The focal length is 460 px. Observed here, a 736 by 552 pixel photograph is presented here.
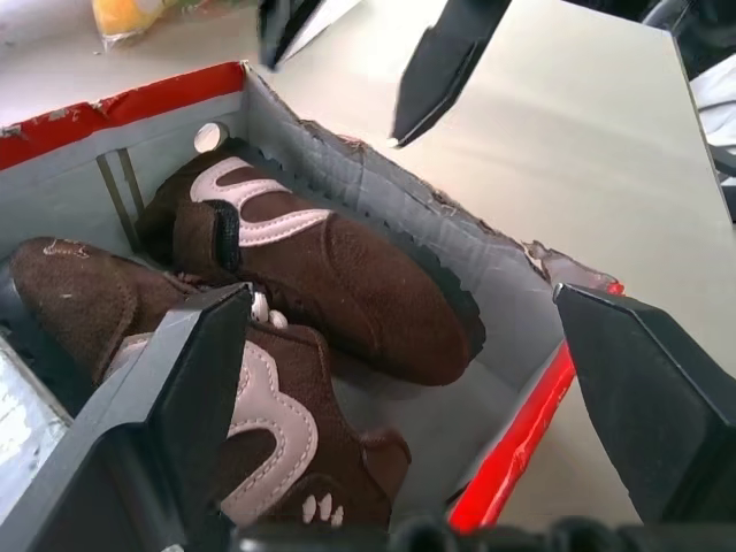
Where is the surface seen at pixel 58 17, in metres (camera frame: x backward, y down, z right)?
(-0.306, -0.178, -0.211)

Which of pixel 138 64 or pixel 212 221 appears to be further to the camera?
pixel 138 64

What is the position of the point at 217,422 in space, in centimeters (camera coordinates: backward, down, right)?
(-8.2, 2.6, -2.7)

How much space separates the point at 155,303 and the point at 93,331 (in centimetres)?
1.9

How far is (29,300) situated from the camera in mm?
133

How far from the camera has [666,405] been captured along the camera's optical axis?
6.8 cm

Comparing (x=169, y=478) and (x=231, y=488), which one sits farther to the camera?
(x=231, y=488)

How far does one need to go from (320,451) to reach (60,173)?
5.35 inches

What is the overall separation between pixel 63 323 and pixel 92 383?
2.0cm

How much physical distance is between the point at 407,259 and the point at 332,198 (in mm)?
58

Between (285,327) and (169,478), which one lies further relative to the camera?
(285,327)

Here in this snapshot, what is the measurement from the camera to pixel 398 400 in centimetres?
18.7

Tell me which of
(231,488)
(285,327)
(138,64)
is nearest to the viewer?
(231,488)

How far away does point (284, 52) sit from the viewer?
0.525 feet

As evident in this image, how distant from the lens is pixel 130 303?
0.451ft

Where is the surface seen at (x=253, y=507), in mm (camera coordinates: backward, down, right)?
(-111, 57, -28)

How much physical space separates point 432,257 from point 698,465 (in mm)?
123

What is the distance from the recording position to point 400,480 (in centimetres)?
13.9

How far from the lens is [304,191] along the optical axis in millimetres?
195

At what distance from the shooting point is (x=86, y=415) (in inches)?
2.40

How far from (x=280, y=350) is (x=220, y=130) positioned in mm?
115

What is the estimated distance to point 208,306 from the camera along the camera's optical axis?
8.1 centimetres

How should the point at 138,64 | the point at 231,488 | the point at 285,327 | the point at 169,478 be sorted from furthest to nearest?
the point at 138,64
the point at 285,327
the point at 231,488
the point at 169,478
